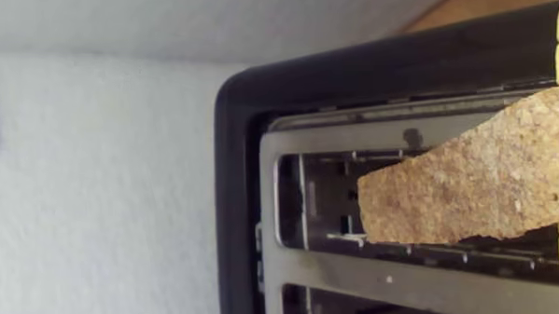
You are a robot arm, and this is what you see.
**Question:** camera to the spot at 71,157 distance pls
Roughly is fine. Write numbers in words.
**Answer:** Fifty-two centimetres

**Question:** Straight-line distance, the spot at 326,206 to the spot at 74,177? Roughly is fine. Write numbers in words.
**Answer:** Twenty-one centimetres

**Question:** What's the depth of the spot at 326,206 in this frame? Roughly is fine. Write numbers in words.
**Answer:** Forty centimetres

**Question:** Is the distance from the camera to the spot at 359,64 greater than the distance to the spot at 104,128?
**Answer:** No

**Question:** What distance separates the spot at 450,57 from the camera? Roughly is fine. Write numbers in words.
**Answer:** Thirty-two centimetres

**Question:** is the spot at 74,177 closer than 40 centimetres to the camera
**Answer:** No

**Question:** Judging from the image, how far is the spot at 359,64 from the spot at 450,57? Roughly is fine. Write numbers in words.
**Answer:** Five centimetres

**Question:** What depth would a depth sensor at the camera report for the spot at 165,161? Roughly is fine. Write numbers in words.
**Answer:** Fifty-seven centimetres

